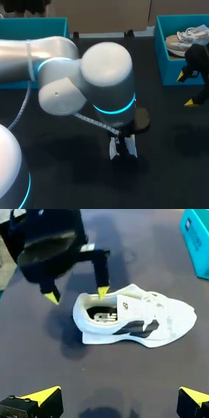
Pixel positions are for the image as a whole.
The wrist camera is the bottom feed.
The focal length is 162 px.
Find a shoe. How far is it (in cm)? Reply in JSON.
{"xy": [140, 317], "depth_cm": 31.9}
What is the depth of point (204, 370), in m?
0.366
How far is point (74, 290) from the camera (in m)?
0.435
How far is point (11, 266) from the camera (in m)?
1.463
